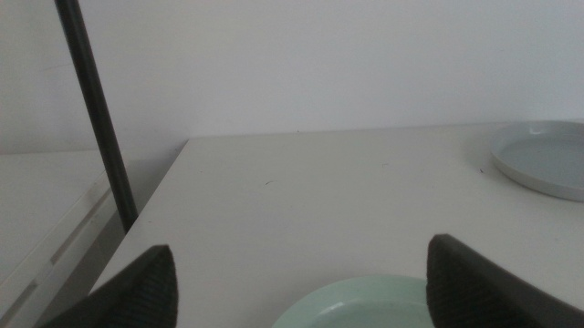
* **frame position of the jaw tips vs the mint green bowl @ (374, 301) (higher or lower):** higher
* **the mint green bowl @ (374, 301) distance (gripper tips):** 221 mm
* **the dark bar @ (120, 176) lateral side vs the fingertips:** left
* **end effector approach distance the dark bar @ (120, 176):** 303 mm
